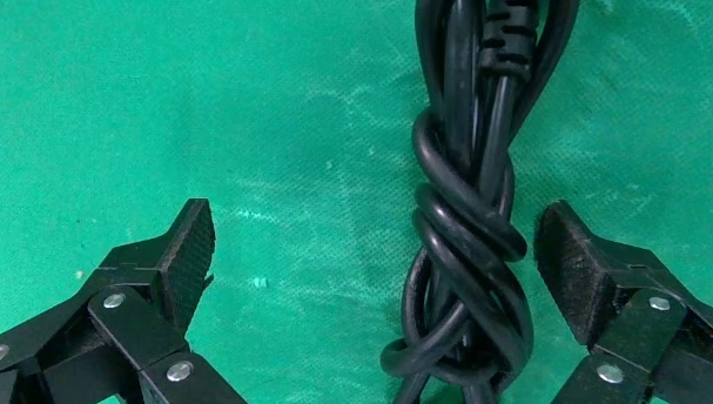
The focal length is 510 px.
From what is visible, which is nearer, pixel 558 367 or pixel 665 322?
pixel 665 322

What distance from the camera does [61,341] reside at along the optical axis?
0.099 m

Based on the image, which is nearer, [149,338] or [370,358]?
[149,338]

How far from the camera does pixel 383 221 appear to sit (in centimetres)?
16.3

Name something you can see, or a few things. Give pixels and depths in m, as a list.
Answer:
- knotted coil (469, 221): 0.133 m

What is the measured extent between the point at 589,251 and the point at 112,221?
16.1 centimetres

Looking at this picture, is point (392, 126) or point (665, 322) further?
point (392, 126)

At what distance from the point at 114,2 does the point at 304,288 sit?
0.118m

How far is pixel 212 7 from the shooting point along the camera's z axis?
0.163 meters

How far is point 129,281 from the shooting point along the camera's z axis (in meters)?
0.115

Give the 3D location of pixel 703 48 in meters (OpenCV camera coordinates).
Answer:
(0.091, -0.040, 0.134)

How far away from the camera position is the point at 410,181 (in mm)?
159

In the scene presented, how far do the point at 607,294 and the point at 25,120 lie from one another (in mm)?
204

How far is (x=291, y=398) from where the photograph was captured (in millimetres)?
184

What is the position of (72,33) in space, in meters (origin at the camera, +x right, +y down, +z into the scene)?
(-0.101, -0.060, 0.178)

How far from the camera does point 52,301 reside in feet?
0.664

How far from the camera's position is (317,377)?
180 mm
